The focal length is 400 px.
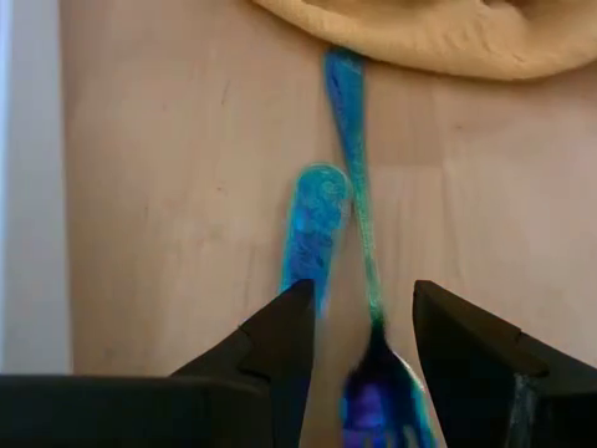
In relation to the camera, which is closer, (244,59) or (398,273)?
(398,273)

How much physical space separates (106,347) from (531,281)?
137 mm

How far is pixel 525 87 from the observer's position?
0.551 feet

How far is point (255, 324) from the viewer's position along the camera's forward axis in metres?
0.077

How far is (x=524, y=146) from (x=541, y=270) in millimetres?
52

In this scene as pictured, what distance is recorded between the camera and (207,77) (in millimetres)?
172

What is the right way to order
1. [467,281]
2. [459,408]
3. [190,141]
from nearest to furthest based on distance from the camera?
[459,408]
[467,281]
[190,141]

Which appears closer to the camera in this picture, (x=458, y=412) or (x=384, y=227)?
(x=458, y=412)

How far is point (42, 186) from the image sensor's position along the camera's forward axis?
140 mm

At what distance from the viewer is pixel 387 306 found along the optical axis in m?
0.127

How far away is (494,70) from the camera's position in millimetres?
157

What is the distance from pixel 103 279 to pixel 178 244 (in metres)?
0.026

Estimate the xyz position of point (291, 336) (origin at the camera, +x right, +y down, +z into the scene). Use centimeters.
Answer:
(-0.1, 2.0, 7.2)

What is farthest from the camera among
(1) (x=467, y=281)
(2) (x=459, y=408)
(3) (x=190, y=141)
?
(3) (x=190, y=141)

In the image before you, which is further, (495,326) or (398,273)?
(398,273)

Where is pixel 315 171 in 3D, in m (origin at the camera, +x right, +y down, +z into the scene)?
(0.006, -0.019, 0.146)

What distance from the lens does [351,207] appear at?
0.470 ft

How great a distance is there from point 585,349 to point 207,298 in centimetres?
12.0

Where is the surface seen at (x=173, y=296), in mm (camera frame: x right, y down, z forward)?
(-40, 23, 129)

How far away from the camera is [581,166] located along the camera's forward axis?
0.498 feet

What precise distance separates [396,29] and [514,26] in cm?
4.7

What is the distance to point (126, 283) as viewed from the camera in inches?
5.16
